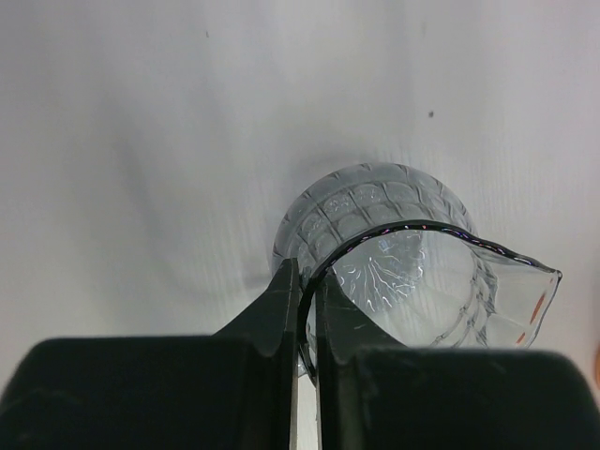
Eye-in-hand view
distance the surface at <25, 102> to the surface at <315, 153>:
140 millimetres
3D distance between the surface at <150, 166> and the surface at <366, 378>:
180 millimetres
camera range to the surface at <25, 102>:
168 millimetres
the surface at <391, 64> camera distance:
194 millimetres
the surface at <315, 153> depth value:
198 millimetres
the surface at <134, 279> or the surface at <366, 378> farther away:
The surface at <134, 279>
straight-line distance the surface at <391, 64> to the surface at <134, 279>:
180 millimetres
